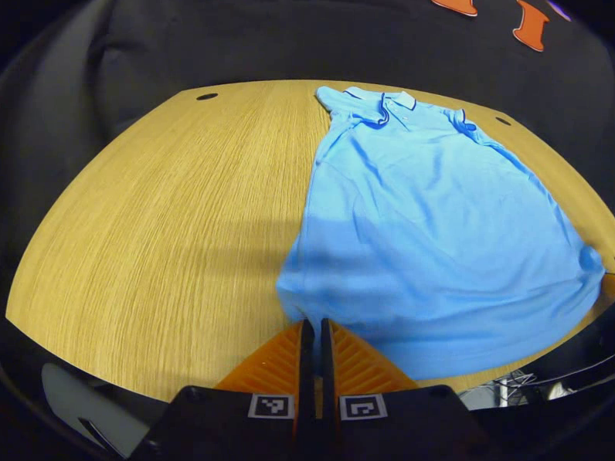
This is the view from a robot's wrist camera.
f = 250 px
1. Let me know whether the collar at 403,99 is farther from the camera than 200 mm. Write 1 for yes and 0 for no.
1
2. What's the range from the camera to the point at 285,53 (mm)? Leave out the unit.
509
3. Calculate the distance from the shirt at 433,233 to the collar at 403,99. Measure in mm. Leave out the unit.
435
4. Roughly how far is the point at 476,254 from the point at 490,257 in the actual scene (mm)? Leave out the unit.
17
